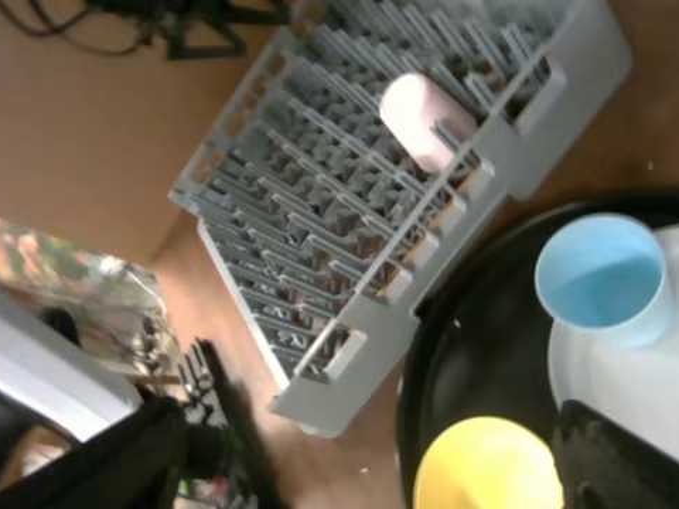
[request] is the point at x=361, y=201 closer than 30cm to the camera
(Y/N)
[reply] N.
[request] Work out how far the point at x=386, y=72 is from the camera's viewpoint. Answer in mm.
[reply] 611mm.
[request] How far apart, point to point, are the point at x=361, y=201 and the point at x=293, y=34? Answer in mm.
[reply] 340mm.
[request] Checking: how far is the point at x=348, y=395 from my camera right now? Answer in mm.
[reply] 461mm.
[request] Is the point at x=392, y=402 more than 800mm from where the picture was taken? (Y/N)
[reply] N.
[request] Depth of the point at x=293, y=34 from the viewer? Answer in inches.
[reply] 28.7in.
